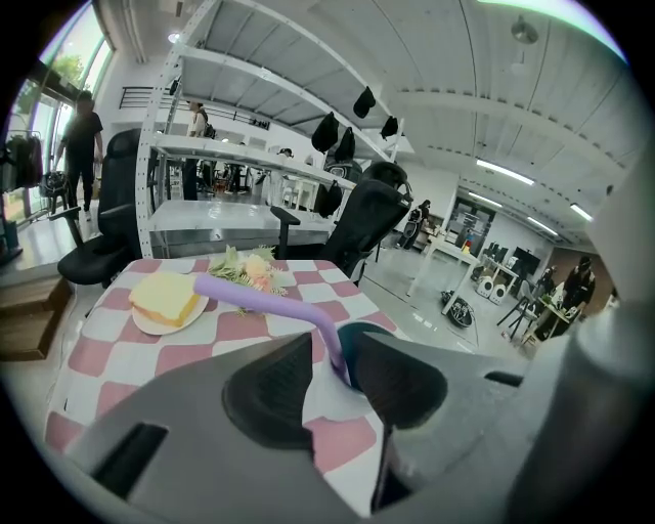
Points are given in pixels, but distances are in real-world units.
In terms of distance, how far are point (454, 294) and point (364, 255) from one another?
4.864ft

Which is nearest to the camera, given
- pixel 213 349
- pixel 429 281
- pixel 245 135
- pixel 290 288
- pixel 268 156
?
pixel 213 349

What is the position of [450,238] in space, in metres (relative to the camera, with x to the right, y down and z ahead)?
(3.781, -0.653, 4.062)

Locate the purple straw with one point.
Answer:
(268, 299)

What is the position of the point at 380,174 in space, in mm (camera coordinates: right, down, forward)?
(216, -363, 589)

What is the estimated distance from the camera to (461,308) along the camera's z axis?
58.78 inches

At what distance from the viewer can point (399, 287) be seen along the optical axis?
6.315 feet

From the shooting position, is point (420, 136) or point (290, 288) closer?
point (290, 288)

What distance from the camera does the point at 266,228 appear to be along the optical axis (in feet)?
2.895

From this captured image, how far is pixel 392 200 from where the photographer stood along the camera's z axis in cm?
59.8

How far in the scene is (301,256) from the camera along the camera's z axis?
3.531 feet

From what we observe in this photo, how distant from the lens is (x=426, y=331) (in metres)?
1.271

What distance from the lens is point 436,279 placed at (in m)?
2.523

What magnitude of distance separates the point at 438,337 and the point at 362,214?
144.1 cm

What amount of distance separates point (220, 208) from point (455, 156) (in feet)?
15.406

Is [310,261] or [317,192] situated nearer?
[310,261]

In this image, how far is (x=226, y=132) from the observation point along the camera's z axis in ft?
12.933

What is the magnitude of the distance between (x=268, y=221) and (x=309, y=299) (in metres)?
0.693
